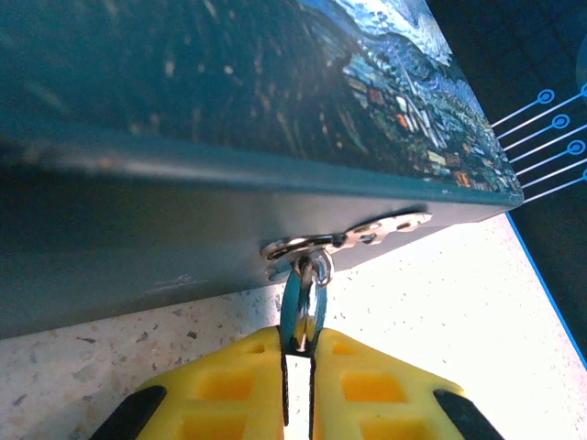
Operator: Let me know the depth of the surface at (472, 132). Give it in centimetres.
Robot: ~10.4 centimetres
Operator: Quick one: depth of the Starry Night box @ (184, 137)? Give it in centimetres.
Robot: ~4.0 centimetres
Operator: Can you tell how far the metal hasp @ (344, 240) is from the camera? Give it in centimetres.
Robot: ~7.7 centimetres
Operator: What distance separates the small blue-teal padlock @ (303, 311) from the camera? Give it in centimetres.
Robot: ~8.2 centimetres
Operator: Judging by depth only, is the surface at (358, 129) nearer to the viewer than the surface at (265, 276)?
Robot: Yes
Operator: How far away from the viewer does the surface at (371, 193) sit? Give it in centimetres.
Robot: ~6.0 centimetres
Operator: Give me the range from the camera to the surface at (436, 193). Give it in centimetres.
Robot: ~7.2 centimetres
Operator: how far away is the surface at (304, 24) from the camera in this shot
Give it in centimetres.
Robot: ~6.6 centimetres
